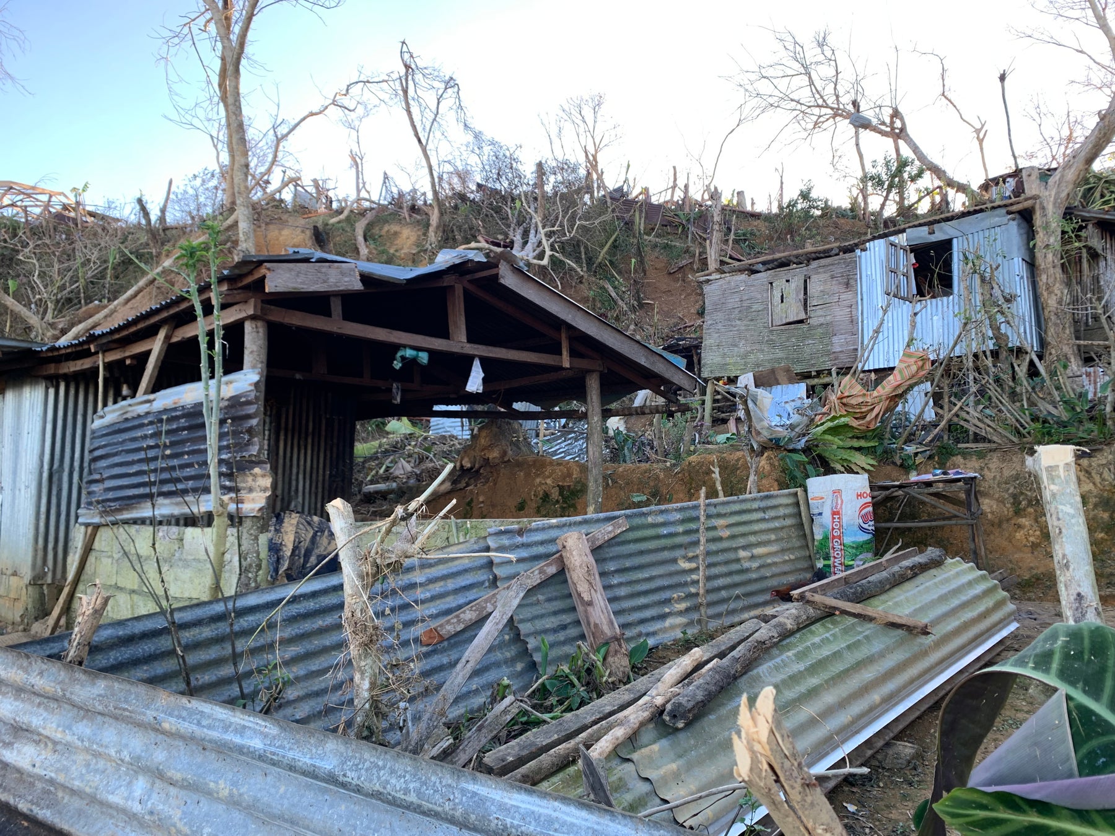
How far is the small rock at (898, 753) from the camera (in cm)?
409.4
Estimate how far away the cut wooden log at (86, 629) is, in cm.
245.1
